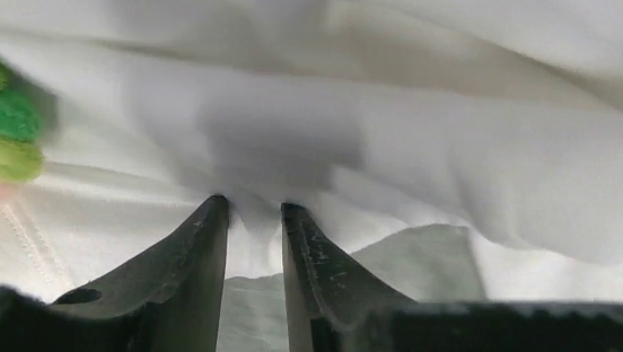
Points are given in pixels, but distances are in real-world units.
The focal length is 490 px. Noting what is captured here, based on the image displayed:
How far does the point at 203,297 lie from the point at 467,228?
8.4cm

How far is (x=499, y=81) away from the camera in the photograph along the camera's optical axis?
0.122 m

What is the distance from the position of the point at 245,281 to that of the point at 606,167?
0.384ft

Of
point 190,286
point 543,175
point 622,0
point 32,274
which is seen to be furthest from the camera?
point 32,274

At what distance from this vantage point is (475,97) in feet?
0.407

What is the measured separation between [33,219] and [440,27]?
0.466 feet

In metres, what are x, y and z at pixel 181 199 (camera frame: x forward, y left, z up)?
(0.152, 0.041, -0.007)

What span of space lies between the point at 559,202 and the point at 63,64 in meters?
0.136

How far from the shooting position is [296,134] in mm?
130

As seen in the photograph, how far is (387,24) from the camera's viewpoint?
0.375ft

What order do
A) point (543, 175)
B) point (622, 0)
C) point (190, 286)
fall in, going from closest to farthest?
point (190, 286), point (622, 0), point (543, 175)

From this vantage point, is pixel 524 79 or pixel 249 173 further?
pixel 249 173

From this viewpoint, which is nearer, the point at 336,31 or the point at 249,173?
the point at 336,31

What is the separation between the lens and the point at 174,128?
0.130m

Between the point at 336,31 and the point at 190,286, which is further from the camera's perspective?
the point at 336,31

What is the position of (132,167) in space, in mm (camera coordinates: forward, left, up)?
(145, 54, 3)

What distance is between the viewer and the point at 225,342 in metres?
0.206

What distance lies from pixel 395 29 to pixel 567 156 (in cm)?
5.6

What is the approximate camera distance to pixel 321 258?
0.095 meters

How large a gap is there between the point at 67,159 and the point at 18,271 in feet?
0.204

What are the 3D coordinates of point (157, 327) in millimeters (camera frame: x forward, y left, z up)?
(62, 20, -19)

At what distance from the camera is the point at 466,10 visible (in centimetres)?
10.9

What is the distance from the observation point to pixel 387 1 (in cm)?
11.0
